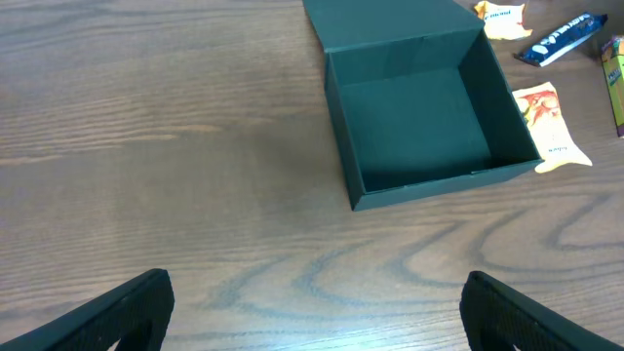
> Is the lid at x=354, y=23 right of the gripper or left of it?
right
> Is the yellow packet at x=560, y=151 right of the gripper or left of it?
right
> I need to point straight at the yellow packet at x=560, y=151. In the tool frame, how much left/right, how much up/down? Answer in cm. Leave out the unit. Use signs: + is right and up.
(30.3, -7.1)
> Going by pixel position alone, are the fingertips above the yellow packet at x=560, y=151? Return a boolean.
False
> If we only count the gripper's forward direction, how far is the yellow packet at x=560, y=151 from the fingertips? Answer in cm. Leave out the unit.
29.1
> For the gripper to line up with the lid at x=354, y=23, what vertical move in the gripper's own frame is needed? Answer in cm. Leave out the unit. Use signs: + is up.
6.9
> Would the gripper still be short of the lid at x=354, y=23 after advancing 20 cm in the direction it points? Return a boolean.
True
